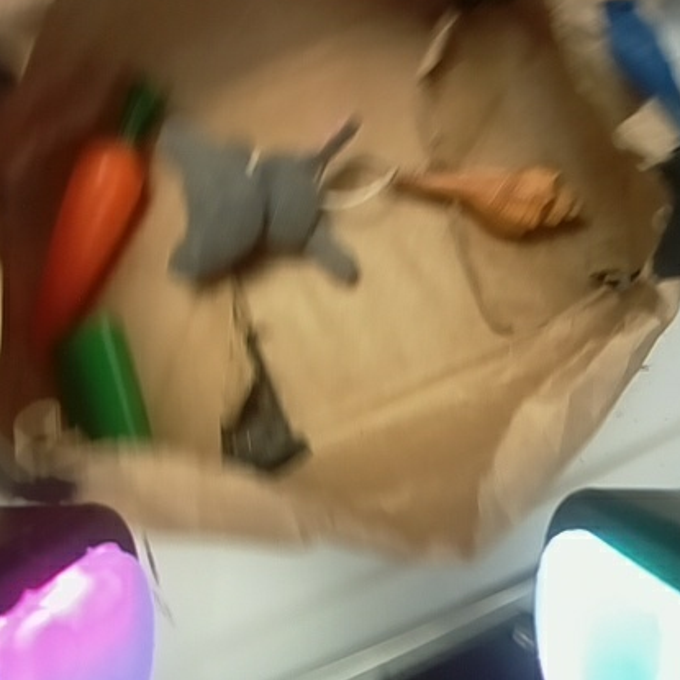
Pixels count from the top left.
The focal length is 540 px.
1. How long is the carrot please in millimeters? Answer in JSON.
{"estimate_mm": 123}
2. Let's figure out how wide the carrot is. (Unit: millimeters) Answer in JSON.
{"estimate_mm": 29}
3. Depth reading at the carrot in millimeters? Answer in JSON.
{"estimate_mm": 232}
